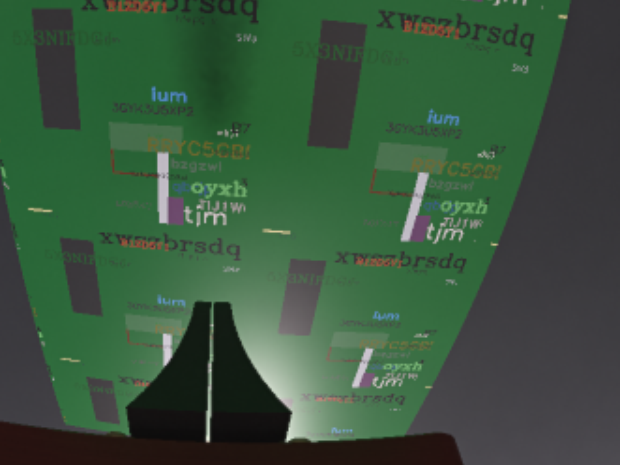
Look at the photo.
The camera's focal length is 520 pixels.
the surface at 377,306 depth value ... 17.5 cm
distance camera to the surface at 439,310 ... 17.8 cm
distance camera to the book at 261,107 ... 13.0 cm
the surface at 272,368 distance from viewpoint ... 19.2 cm
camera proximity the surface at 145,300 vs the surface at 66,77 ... the surface at 66,77
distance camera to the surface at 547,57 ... 12.7 cm
